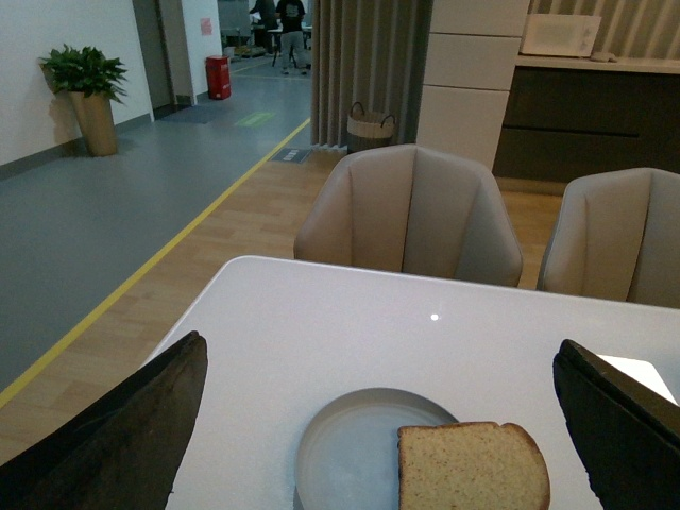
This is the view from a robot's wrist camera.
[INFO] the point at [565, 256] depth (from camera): 82.0cm.
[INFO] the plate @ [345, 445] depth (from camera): 46.9cm.
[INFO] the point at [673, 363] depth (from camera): 61.5cm.
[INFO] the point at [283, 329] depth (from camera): 67.1cm.
